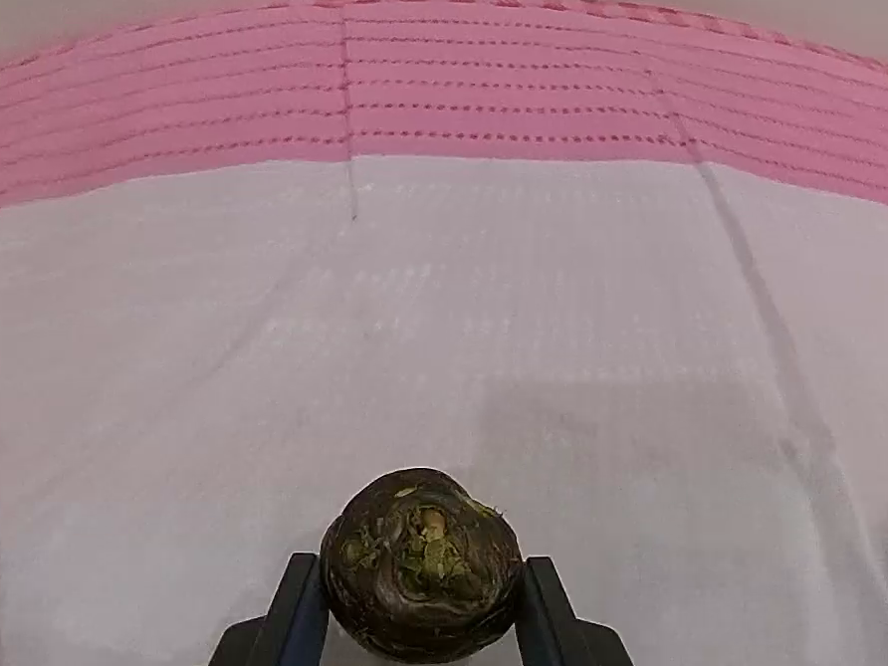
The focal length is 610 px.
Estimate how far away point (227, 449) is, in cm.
16.3
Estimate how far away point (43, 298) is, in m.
0.186
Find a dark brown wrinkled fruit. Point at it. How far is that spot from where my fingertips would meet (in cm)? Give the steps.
Where the fingertips would meet: at (416, 571), depth ≈ 13.1 cm
Dark brown wrinkled fruit: at (420, 579), depth ≈ 10.4 cm
Forward = object depth − fingertip depth = 10.4 − 13.1 = -2.7 cm
Right of the fingertips ≈ 0.1 cm
Down from the fingertips ≈ -0.6 cm
Total distance = √(forward² + right² + down²) = √((-2.7)² + 0.1² + (-0.6)²) = 2.8 cm
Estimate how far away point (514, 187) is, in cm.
21.0
